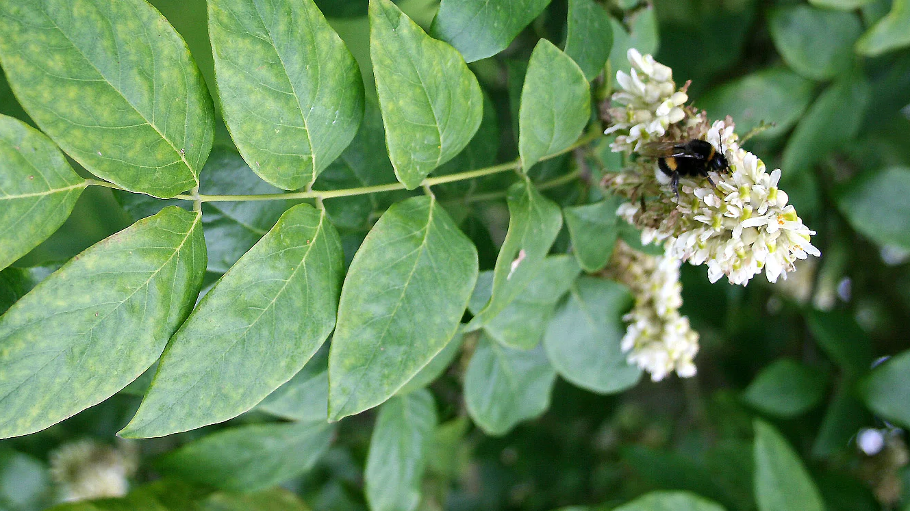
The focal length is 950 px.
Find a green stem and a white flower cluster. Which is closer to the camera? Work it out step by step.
Green stem: at (372, 187), depth ≈ 24.8 cm
White flower cluster: at (709, 204), depth ≈ 22.1 cm
Compare the depths: 22.1 < 24.8
Closer to the camera: white flower cluster
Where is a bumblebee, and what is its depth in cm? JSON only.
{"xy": [686, 159], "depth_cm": 22.8}
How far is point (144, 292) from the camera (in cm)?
21.5
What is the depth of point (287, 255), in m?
0.222
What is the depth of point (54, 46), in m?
0.201
